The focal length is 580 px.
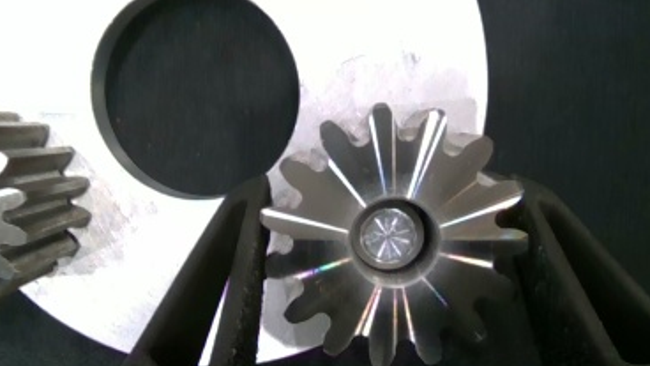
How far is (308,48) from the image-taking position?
0.132 metres

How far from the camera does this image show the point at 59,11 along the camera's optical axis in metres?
0.137

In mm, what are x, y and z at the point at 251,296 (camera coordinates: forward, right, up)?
(94, -12, -19)

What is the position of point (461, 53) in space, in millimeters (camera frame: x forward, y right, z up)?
(130, 31, 29)

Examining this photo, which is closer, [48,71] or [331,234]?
[331,234]

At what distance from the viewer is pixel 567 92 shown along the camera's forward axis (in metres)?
0.136

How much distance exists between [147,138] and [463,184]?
0.277ft

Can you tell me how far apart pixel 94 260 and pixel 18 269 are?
23 mm

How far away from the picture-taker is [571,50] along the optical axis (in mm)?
136

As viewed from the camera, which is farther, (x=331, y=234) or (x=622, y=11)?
(x=622, y=11)

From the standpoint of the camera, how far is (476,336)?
0.326 ft

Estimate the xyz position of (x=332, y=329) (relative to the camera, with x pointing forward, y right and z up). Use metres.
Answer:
(0.100, 0.001, -0.026)

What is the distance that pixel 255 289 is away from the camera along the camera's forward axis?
9.8 cm

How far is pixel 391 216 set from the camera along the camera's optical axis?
3.91 inches

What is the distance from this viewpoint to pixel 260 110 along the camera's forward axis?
14.4cm

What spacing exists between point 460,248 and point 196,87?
0.080 meters

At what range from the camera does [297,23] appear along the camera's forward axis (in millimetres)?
133

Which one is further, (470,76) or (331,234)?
(470,76)

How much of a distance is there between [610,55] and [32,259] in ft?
0.460

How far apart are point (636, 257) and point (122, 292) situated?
128mm
